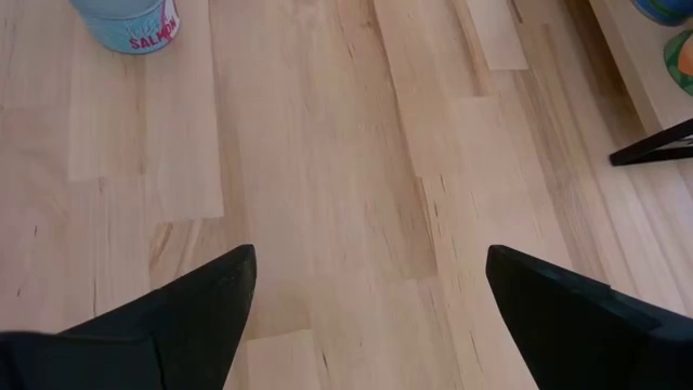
Looking through the camera, pixel [263, 164] is about 9.6 inches away.
The distance between the lens and pixel [301, 141] is 10.0 inches.
From the viewpoint of this photo, pixel [460, 204] is 10.4 inches away.
